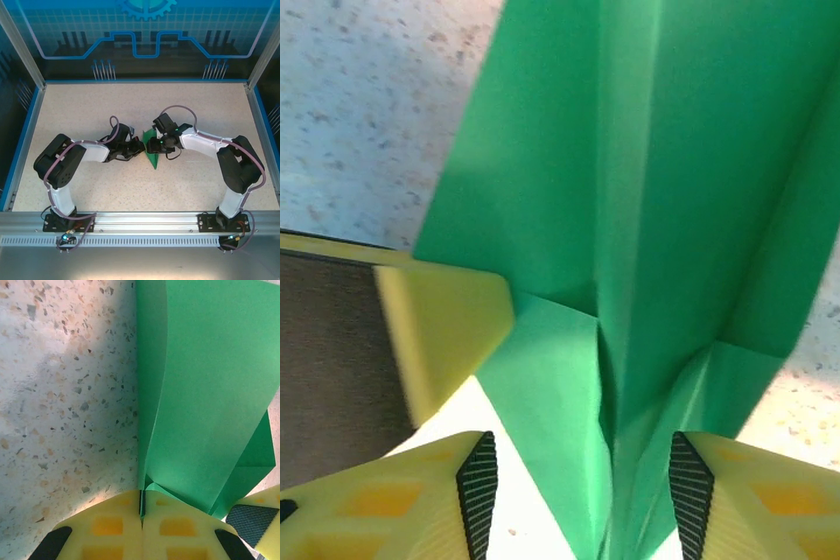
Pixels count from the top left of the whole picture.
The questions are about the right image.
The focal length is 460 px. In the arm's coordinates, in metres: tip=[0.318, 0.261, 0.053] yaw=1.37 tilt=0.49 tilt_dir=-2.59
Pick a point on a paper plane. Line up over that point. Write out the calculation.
Paper plane: pixel (669, 175)
Going straight down, the gripper lands at: (622, 402)
Error right in the picture ≈ 0.013 m
Error up in the picture ≈ 0.059 m
Picture right, in the arm's axes = (cos(yaw), sin(yaw)) = (cos(1.37), sin(1.37)) = (0.199, 0.980)
Picture up, in the arm's axes = (-sin(yaw), cos(yaw)) = (-0.980, 0.199)
Move = error right × picture right + error up × picture up = 0.013 × (0.199, 0.980) + 0.059 × (-0.980, 0.199) = (-0.055, 0.024) m
Goal = tip + move = (0.318, 0.261) + (-0.055, 0.024) = (0.263, 0.285) m
Length of the move = √((-0.055)² + 0.024²) = 0.060 m
Lined up already (within 0.02 m)? 0.060 ≥ 0.02, so no
